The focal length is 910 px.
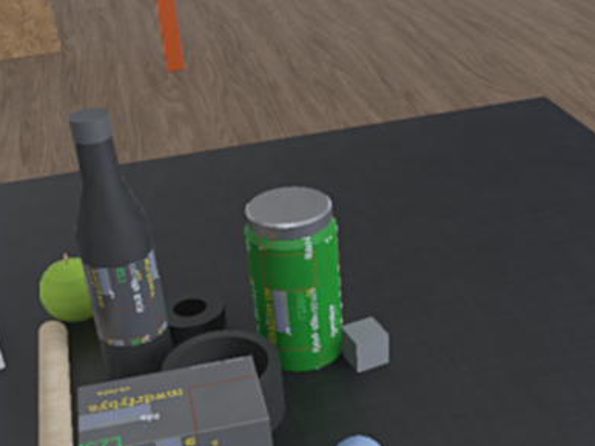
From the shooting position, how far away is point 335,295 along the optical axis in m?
0.751

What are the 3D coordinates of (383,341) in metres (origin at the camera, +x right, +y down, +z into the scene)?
(0.072, 0.100, 0.762)

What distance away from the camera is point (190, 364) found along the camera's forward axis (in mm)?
740

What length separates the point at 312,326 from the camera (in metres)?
0.745

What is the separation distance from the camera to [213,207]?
1065mm

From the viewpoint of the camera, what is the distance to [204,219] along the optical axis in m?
1.039

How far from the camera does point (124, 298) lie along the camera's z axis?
73.5 centimetres

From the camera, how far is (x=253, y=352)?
2.431 feet

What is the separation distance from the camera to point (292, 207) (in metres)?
0.728

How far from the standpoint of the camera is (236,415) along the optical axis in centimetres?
47.2
